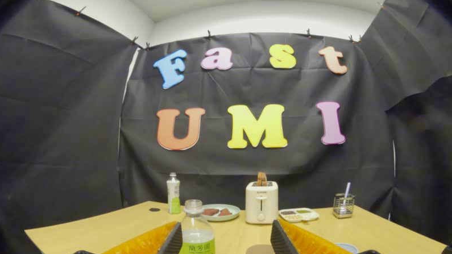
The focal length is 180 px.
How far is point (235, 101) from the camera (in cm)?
104.0
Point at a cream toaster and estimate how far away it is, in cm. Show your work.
Pixel: (261, 190)
Opposite edges: (245, 198), (277, 198)
Span in the image = 277 - 245 = 32 px
Real span ≈ 11.3 cm
Depth = focal length · real span / span in the image = 180 · 11.3 / 32 = 63.6 cm
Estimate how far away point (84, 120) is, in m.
0.707
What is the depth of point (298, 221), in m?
0.597
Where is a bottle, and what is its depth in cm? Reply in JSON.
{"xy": [198, 234], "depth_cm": 22.5}
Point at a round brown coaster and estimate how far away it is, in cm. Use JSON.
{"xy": [261, 253], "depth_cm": 37.7}
